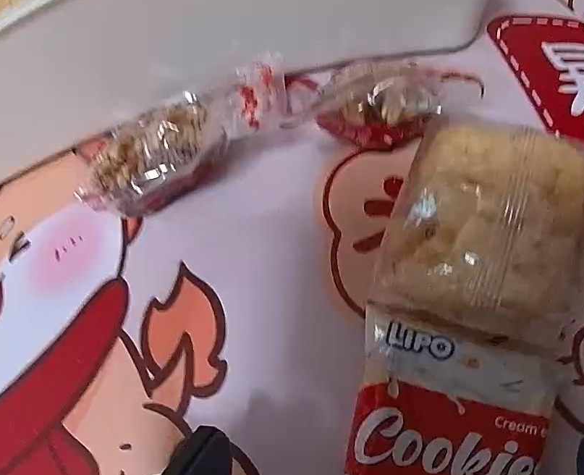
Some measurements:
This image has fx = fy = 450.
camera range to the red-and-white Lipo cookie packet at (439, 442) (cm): 10.6
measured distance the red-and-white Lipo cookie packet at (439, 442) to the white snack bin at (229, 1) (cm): 16.6
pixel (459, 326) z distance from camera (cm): 12.0
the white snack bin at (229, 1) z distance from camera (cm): 15.2
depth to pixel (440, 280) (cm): 12.1
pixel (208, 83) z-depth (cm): 19.0
